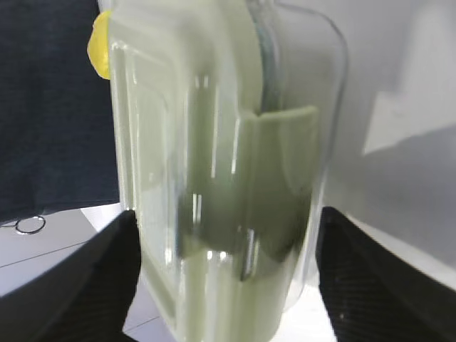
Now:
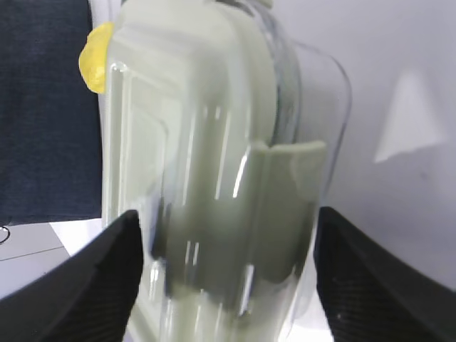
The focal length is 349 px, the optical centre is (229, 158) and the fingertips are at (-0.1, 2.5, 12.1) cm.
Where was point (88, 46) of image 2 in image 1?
[94, 34]
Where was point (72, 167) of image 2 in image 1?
[93, 155]
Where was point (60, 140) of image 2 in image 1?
[80, 129]
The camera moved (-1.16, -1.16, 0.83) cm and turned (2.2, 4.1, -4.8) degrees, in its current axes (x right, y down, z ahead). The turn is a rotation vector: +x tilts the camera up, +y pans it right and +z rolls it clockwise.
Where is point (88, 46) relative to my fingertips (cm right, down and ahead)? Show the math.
Same point in image 1: (94, 34)
Lens distortion: small
Without the rotation = (94, 34) rotated by (-2.2, -4.1, 4.8) degrees = (77, 33)
Parallax in y = 33 - 46 = -13 px
Pixels from centre = 33 - 158 = -125 px
Depth = (focal length * move down - pixels from centre * move ahead) / parallax = (349 * (-1.16) - (-125) * 0.83) / (-13) = (-404.84 - (-103.75)) / (-13) = -301.09 / (-13) = 23.2 cm
Right of the camera: about -9.3 cm
Down from the camera: about -7.3 cm
From the fingertips = (right, down, depth) - fingertips = (-9.3, -7.3, 23.2) - (-0.1, 2.5, 12.1) = (-9.2, -9.8, 11.1) cm
Is that point where the fingertips would close? no
